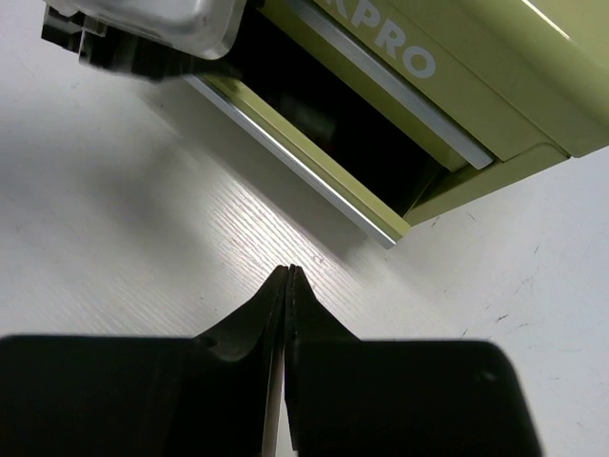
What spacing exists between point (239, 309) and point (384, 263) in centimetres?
24.4

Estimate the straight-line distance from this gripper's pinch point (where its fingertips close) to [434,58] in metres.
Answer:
0.121

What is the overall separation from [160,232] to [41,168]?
0.104 meters

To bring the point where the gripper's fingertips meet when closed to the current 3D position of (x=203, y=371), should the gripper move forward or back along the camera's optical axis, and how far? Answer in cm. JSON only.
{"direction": "back", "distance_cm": 11.1}

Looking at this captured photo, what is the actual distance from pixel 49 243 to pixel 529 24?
32.2 centimetres

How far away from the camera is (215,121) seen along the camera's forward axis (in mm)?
321

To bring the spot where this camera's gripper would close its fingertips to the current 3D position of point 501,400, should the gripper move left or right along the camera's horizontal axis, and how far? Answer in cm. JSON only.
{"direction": "right", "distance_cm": 2.3}

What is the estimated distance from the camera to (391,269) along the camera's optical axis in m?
0.327

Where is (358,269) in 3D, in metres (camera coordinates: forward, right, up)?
(0.321, 0.046, -0.031)

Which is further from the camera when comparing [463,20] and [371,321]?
[371,321]

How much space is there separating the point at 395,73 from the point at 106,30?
0.139 meters

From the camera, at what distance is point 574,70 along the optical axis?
14.0 centimetres

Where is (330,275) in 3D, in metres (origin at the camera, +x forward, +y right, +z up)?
(0.316, 0.022, -0.035)

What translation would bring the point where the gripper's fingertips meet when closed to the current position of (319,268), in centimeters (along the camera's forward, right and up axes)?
(16.6, 1.8, -1.2)

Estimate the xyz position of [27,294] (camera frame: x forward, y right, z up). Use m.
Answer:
(0.270, -0.204, -0.044)

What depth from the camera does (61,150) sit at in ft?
0.960

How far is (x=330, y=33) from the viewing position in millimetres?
202

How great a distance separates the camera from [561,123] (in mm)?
157

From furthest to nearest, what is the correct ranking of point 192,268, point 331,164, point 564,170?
point 564,170
point 192,268
point 331,164

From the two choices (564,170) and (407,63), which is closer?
(407,63)

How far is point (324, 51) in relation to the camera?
0.237 meters

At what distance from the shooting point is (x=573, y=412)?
33.5 centimetres

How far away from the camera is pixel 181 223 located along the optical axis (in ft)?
0.984

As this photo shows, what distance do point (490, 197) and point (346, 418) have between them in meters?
0.379

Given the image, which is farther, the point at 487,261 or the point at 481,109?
the point at 487,261

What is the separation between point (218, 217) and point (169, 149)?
71mm

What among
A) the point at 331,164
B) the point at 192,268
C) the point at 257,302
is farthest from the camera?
the point at 192,268
